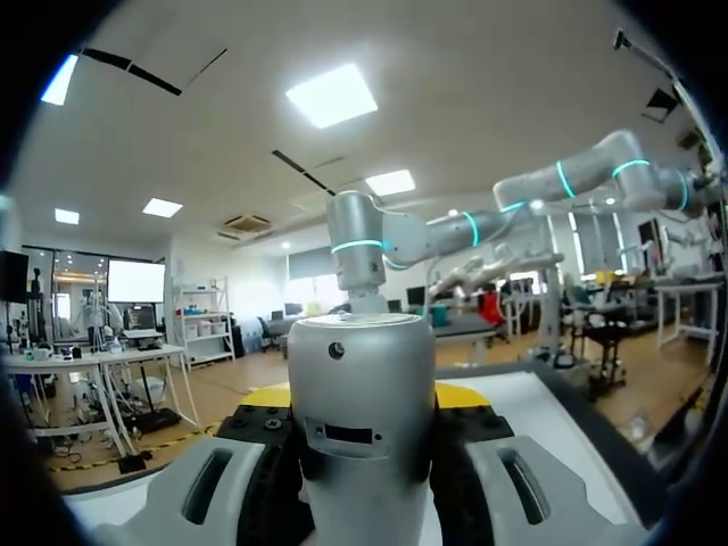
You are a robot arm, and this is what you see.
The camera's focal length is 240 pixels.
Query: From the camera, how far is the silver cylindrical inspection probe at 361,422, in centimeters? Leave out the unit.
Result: 6.4
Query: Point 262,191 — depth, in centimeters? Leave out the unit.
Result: 295.5
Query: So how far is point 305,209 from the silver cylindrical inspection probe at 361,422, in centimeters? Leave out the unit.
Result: 412.4
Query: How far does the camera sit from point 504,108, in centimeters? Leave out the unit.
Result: 161.3
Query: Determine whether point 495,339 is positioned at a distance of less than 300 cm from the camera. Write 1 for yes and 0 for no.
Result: 0
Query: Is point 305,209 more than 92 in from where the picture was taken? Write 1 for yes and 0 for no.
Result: 1
